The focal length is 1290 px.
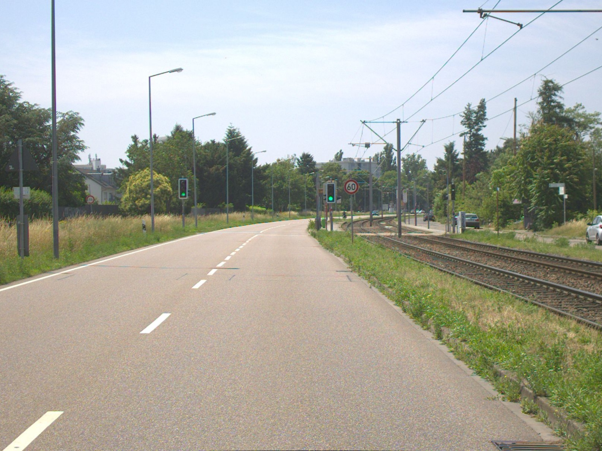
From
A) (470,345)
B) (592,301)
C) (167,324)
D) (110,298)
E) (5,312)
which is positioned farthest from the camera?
(592,301)

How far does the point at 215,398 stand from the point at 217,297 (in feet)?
39.3

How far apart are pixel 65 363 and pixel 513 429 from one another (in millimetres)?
5314

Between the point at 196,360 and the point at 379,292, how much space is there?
11457mm

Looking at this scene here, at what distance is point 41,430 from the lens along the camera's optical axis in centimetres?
885

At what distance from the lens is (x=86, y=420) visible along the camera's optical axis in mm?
9356

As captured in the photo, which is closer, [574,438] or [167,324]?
[574,438]

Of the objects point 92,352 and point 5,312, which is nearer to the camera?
point 92,352

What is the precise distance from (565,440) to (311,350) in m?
5.85

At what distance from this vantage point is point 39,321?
17.6 metres

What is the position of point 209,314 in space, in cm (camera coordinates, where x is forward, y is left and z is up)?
(1876, 133, -129)

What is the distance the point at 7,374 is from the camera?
1195 centimetres

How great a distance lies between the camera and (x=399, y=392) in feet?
36.0

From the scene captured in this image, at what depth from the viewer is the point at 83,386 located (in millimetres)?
11127

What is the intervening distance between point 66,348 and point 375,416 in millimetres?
5414

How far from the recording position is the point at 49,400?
10418 millimetres

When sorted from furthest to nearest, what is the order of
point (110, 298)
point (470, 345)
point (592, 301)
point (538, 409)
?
point (592, 301) → point (110, 298) → point (470, 345) → point (538, 409)

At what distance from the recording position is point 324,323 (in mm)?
17653

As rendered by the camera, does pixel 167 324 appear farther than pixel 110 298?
No

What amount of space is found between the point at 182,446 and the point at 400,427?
5.59 feet

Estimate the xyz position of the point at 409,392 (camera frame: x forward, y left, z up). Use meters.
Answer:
(10.92, -0.92, -1.40)

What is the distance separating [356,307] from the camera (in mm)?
20406

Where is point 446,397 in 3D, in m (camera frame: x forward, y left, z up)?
(10.82, -1.22, -1.44)
